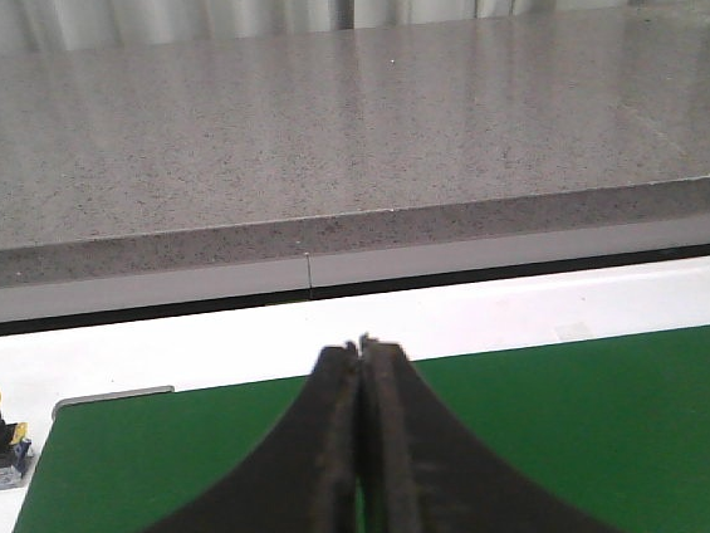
Given point 361,493 and point 101,455, the farther one from the lens is point 101,455.
Of point 344,371 and point 367,166, the one farther from the camera is point 367,166.
The 3D distance between point 101,455 and point 489,438 comes to 23.6 cm.
In camera coordinates, point 167,48 has a depth of 102.3 cm.
As for point 489,438 and point 52,143, the farther away is point 52,143.
Straight-line distance, point 52,143 to point 361,493: 71.6 cm.
